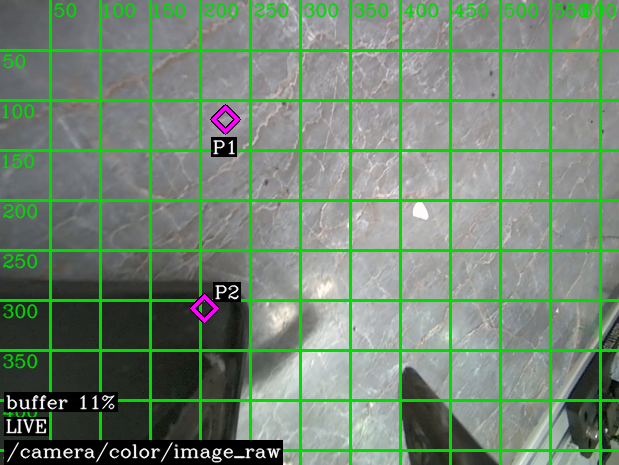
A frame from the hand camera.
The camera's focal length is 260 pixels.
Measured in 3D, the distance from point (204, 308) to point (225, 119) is 2.6 inches.
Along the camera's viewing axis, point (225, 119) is 3.8 inches out.
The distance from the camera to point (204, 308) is 3.9 inches.
